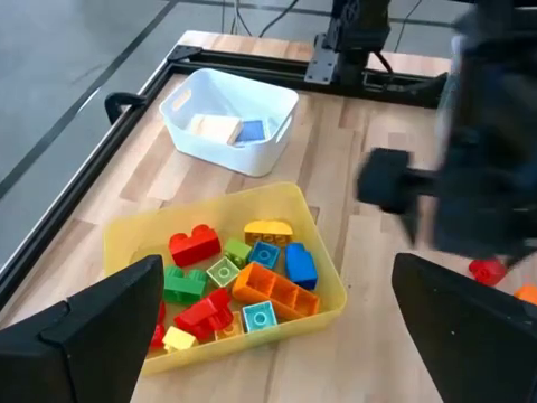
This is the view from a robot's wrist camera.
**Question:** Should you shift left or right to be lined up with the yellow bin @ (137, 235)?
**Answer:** It's left for the yellow bin @ (137, 235).

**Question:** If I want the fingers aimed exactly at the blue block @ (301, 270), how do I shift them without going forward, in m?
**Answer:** Go 0.053 m right and 0.169 m down.

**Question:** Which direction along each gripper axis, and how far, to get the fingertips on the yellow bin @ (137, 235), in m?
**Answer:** Go 0.160 m left, 0.148 m down and 0.344 m forward.

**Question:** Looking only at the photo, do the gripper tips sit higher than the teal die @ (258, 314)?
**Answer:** Yes.

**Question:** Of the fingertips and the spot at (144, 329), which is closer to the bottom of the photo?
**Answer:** The spot at (144, 329) is nearer the bottom of the photo than the fingertips.

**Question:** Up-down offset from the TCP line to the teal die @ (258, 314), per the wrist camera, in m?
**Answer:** Nudge it 0.190 m down.

